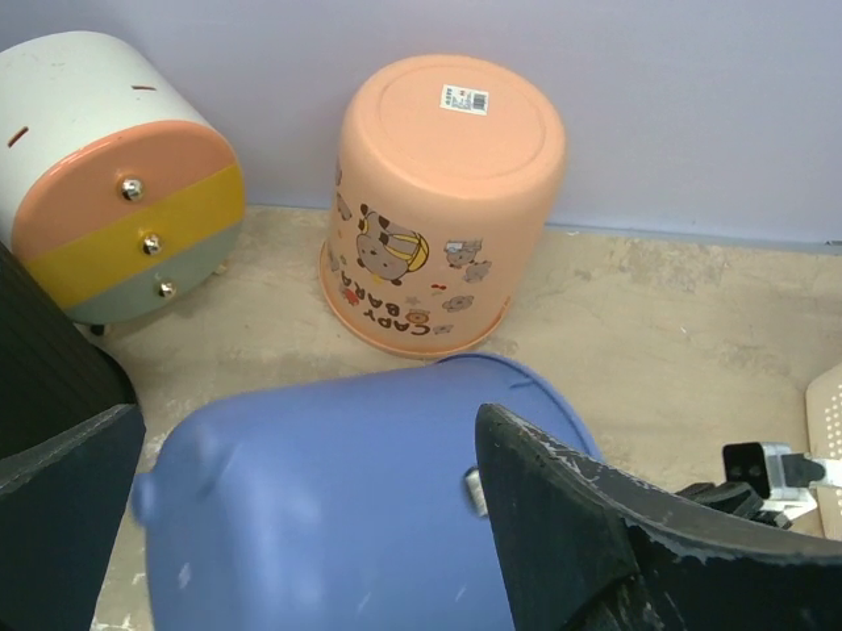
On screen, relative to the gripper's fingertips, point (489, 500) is lower.
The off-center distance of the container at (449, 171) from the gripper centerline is 9.9 cm to the right.
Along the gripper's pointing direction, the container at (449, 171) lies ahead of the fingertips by 32.5 cm.
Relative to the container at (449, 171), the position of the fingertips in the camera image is lower.
